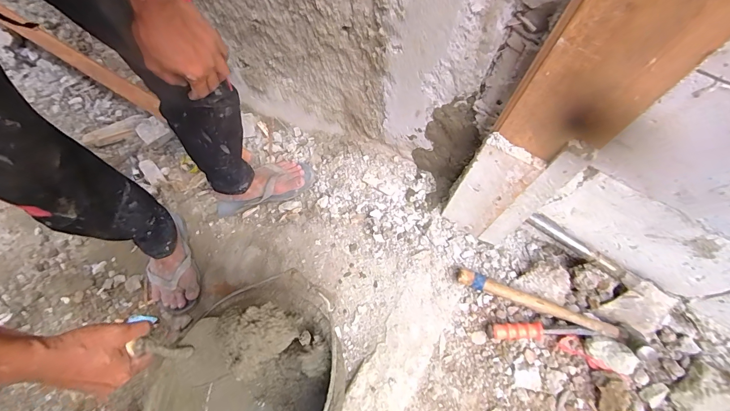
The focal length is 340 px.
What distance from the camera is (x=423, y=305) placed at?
2.287 feet

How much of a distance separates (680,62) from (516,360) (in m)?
0.554

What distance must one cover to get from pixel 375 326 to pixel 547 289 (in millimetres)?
349

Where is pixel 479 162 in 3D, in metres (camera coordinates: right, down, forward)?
(0.187, -0.071, 0.555)

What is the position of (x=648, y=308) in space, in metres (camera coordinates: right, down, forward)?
(0.527, 0.190, 0.634)

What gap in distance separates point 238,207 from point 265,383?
42.0cm

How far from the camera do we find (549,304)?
0.643m

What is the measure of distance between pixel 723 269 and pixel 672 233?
9.8cm

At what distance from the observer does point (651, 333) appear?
2.133 feet

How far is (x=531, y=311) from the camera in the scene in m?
0.681

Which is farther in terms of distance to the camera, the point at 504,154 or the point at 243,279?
the point at 243,279

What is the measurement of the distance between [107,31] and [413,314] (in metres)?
0.666

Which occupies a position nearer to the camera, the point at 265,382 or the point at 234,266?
the point at 265,382

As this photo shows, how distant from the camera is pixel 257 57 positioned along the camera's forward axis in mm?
851

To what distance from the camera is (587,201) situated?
0.615 meters

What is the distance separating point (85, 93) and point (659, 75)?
1.378 m

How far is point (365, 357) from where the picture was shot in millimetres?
662

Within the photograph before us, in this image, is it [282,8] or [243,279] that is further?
[243,279]

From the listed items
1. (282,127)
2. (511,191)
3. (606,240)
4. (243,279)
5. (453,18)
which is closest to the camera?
(453,18)

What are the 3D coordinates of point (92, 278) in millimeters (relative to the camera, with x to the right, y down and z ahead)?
(-643, 171, 807)

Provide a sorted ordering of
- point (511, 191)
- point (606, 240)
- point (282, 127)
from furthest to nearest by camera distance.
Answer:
point (282, 127) → point (606, 240) → point (511, 191)

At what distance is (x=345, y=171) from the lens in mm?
842

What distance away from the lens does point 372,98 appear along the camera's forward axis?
0.724 metres
